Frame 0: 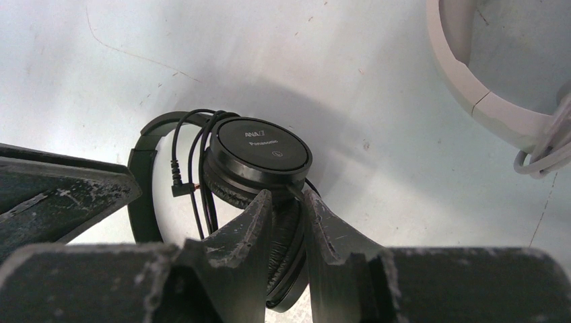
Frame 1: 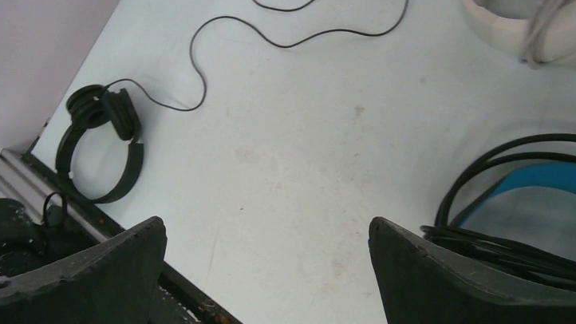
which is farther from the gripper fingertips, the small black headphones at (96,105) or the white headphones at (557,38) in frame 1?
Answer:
The small black headphones.
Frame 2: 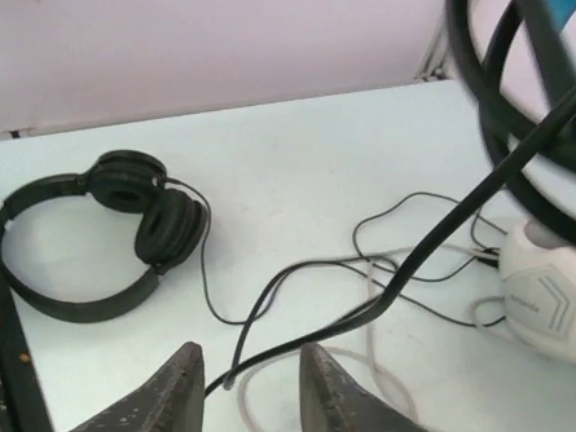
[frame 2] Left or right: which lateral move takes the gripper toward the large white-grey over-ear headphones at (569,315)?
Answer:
Right.
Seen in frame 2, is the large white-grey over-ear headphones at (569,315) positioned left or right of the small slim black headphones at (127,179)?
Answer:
Right.
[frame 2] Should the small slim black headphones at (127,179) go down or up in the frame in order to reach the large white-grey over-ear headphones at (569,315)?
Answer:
Down.
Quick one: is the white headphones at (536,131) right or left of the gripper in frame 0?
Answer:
Right.
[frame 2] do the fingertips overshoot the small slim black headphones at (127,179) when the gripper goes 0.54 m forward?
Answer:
Yes.
